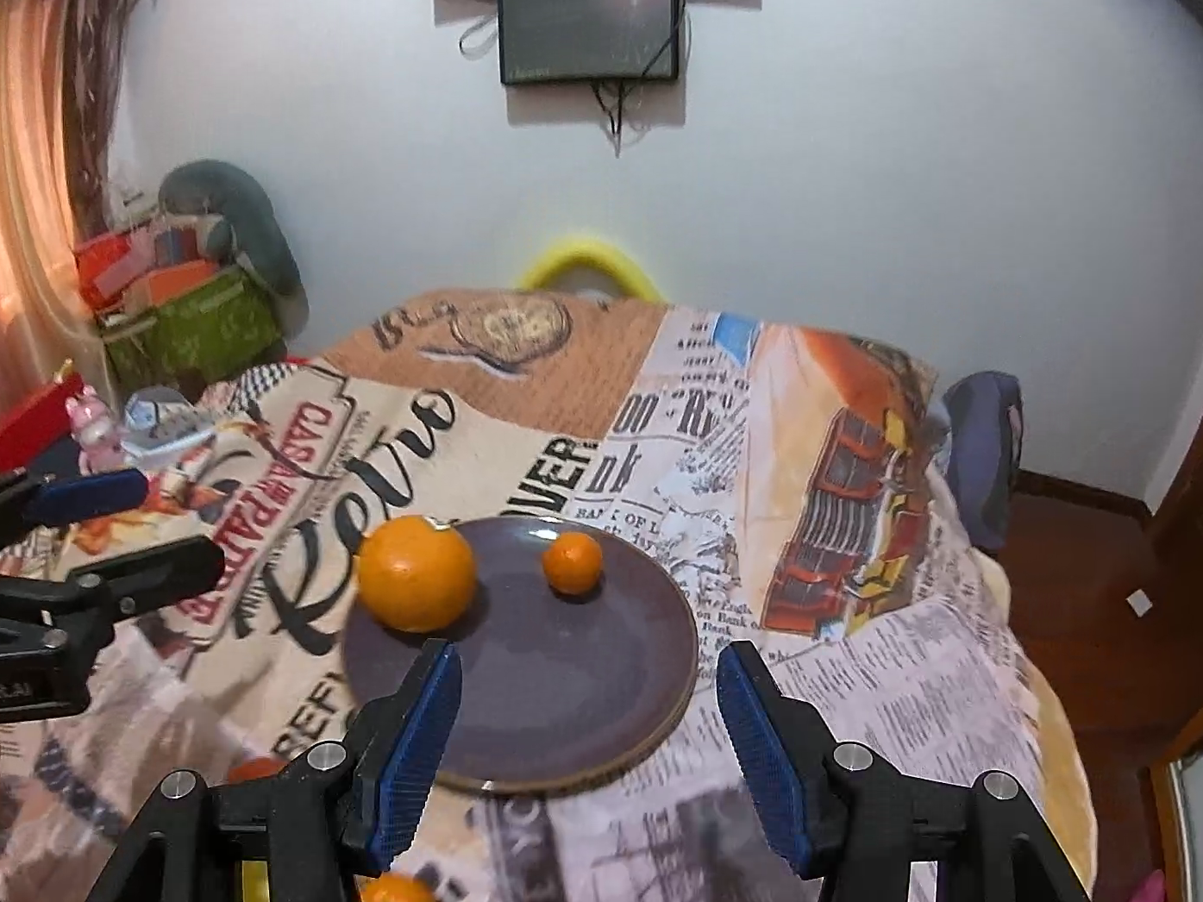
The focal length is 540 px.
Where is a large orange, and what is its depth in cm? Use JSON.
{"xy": [416, 568], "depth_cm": 26.7}
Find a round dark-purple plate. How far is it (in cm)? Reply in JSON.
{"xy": [569, 685], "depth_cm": 27.3}
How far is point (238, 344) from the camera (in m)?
1.274
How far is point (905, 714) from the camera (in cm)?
24.2
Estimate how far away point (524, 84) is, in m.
0.894
